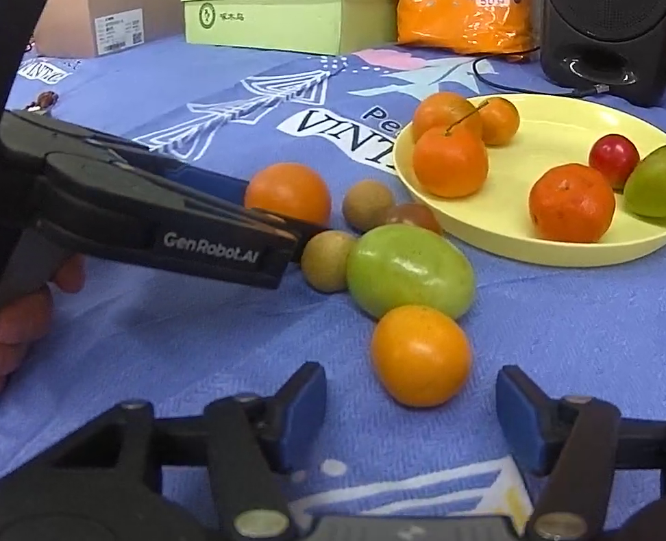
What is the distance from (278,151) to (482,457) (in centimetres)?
23.9

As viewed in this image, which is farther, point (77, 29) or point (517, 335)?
point (77, 29)

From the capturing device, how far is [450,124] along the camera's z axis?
0.282 m

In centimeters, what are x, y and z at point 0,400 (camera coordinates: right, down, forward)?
(-13.8, 5.3, 17.1)

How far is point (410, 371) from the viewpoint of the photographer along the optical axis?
149 millimetres

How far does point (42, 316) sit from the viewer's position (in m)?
0.169

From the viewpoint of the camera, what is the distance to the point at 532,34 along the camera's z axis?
1.508 feet

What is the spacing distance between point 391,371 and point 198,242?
72 mm

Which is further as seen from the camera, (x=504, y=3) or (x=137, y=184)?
(x=504, y=3)

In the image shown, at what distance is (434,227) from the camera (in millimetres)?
214

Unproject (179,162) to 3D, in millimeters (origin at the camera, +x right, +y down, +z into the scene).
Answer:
(-75, -51, 235)

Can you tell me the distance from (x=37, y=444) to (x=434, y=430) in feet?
0.458

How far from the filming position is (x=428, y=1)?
468mm

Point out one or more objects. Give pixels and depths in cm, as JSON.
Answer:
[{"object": "round yellow plastic plate", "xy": [546, 249], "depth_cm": 21.0}, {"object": "small round orange", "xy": [419, 355], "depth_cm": 14.8}, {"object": "green apple", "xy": [410, 272], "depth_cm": 17.7}]

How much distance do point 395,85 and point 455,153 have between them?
0.195m

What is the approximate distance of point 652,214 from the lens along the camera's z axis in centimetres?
22.8

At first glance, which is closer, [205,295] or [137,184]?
[137,184]

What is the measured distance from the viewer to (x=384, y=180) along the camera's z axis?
292 mm
